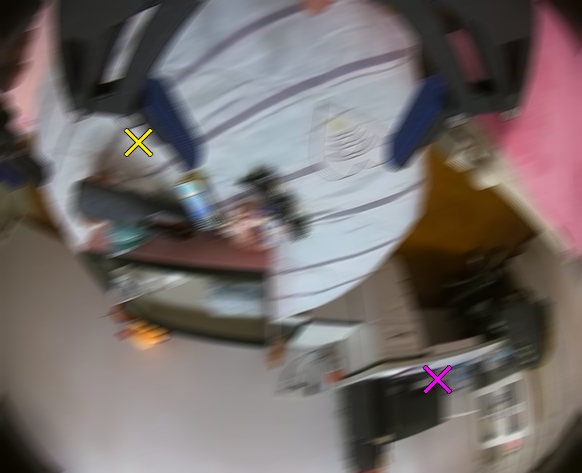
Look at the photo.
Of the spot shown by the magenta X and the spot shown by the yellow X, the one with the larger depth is the spot shown by the magenta X.
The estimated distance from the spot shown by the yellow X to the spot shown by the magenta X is 83.3 in.
